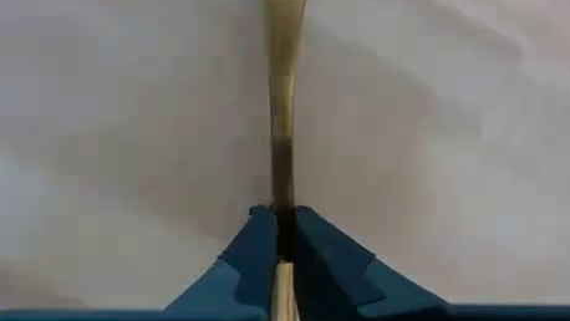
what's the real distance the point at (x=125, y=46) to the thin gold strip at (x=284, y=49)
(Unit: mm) 43 millimeters.
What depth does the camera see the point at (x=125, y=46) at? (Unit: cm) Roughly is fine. 11 centimeters.
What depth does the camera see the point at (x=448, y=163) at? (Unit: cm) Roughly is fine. 12 centimeters.
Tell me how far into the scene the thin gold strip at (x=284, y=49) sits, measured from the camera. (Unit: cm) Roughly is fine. 11 centimeters.
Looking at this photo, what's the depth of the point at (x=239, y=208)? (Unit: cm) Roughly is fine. 12 centimeters.
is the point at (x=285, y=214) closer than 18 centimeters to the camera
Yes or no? Yes.
